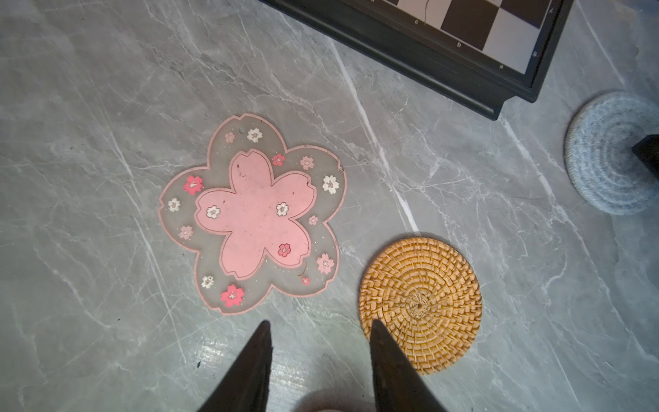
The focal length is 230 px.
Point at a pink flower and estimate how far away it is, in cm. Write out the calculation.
Position in the image: (253, 213)
Opposite edges: (232, 160), (289, 267)
Apparent span = √((289 − 232)² + (267 − 160)²) = 121 px
True span ≈ 9.7 cm
Depth = focal length × true span / apparent span = 230 × 9.7 / 121 = 18.4 cm
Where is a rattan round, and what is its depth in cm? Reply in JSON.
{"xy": [421, 302], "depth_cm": 19.8}
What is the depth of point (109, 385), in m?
0.185
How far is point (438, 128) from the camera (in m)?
0.207
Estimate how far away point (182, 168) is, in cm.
19.3
